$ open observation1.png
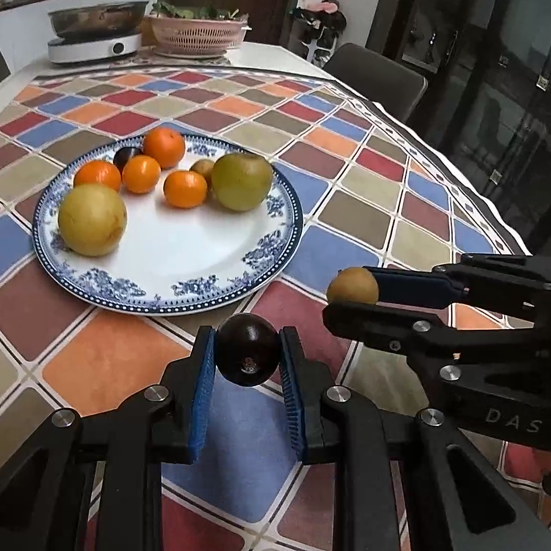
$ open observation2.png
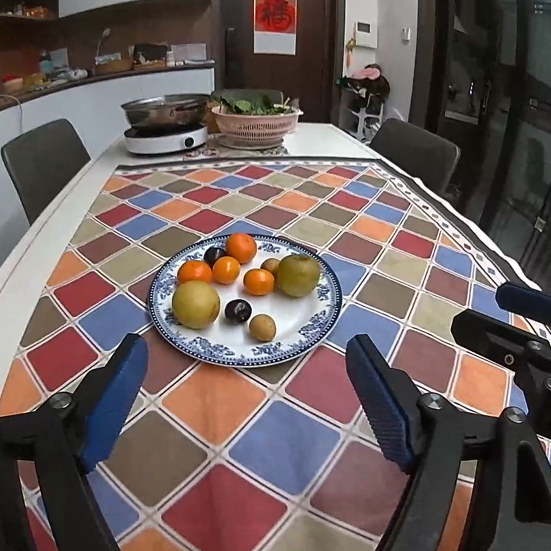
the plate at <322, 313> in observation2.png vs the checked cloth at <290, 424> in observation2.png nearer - The checked cloth.
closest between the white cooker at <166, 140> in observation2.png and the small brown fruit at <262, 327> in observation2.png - The small brown fruit.
